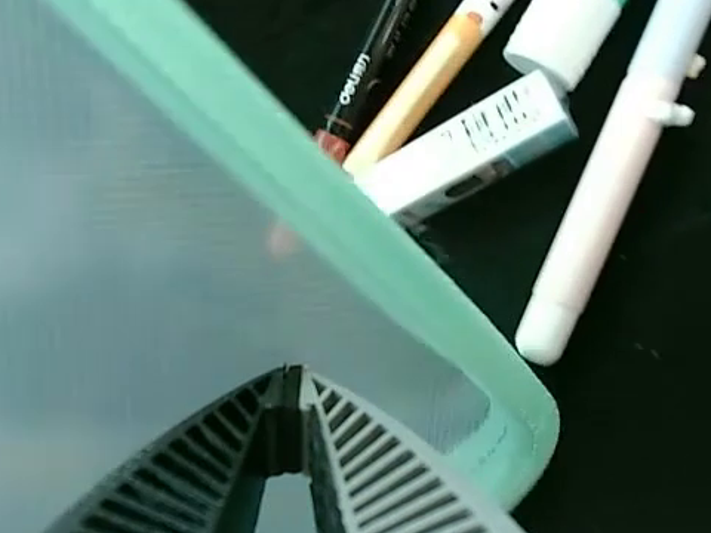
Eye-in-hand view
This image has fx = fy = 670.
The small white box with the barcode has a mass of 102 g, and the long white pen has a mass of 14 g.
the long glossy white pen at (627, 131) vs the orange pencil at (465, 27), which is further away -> Looks like the orange pencil.
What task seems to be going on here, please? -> Probably sorting or picking up stationery
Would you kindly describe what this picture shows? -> A ribbed gripper hovers over a translucent item with a mint-green rim, beside pen-like items and a small white box with a barcode on a dark surface.
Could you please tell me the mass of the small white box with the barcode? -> The small white box with the barcode has a mass of 102 g.
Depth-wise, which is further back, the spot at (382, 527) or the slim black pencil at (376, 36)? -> The slim black pencil at (376, 36) lies farther out.
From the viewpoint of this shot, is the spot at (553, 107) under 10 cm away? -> No.
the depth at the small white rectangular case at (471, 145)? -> 16.9 cm from the camera.
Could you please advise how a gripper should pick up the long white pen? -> Gently, across the middle of its barrel
